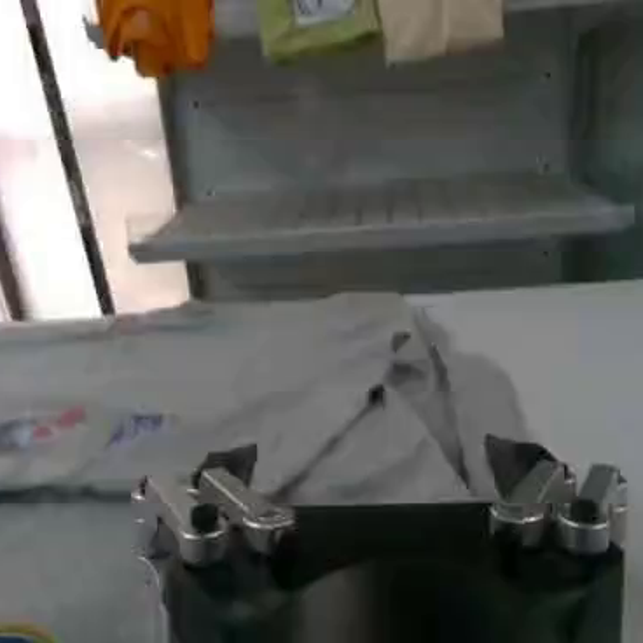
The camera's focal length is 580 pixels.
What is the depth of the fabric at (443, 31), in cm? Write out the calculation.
Actual size ≈ 18.5 cm
Edge pixels: (383, 31), (502, 31)
Apparent size = 502 − 383 = 119 px
Depth = focal length × actual size / apparent size = 580 × 18.5 / 119 = 90.2 cm
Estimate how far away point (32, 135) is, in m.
1.59
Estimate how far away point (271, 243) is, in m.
1.03
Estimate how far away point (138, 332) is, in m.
0.48
